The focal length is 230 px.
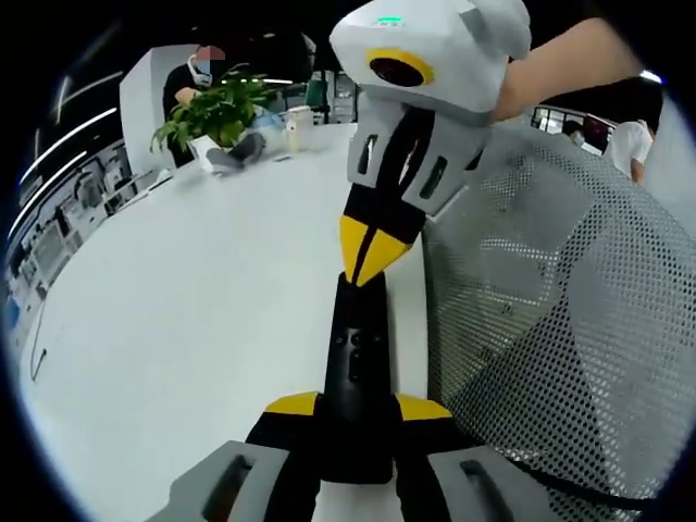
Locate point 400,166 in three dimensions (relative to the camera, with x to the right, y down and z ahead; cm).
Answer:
(2.5, -7.2, 12.9)

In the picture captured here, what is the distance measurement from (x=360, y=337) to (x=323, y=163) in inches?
18.18

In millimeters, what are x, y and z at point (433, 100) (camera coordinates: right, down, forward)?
(35, -87, 80)

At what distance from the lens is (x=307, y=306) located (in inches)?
7.14

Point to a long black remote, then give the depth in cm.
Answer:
[355, 349], 13.4 cm

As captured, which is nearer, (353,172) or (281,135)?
(353,172)

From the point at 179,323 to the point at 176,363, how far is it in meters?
0.044

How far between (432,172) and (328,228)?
17.0 centimetres

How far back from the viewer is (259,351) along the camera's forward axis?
150mm

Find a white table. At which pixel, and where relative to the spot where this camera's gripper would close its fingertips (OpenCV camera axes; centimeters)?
[196,317], offset (-14.7, -1.9, 4.5)

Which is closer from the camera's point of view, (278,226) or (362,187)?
(362,187)

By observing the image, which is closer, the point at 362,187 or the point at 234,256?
the point at 362,187

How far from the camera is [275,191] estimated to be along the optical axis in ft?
1.179

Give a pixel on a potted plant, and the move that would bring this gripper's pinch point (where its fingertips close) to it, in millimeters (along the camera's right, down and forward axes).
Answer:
(212, 115), offset (-386, -488, 263)

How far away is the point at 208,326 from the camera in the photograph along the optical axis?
16.3 centimetres

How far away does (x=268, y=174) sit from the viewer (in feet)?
1.444

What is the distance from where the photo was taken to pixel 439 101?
7.8 centimetres

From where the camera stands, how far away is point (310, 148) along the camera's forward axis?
617 mm

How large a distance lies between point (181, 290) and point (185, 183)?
576 millimetres

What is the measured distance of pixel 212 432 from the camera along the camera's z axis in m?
0.103
